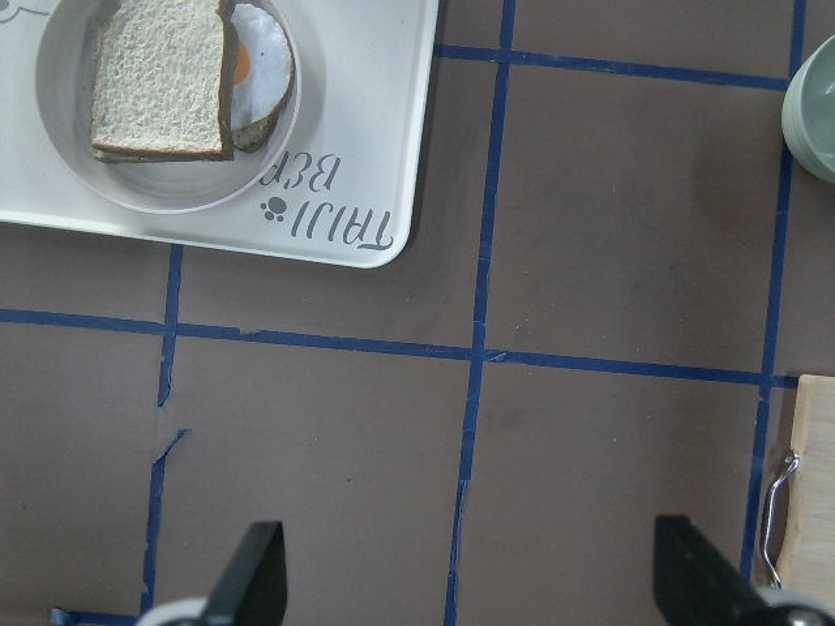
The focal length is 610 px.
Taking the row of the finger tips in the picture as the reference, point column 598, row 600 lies below it.
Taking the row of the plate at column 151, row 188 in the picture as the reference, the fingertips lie below it.
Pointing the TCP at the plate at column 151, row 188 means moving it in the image up.
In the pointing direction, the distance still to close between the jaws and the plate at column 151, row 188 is 33.4 centimeters.
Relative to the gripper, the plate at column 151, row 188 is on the left.
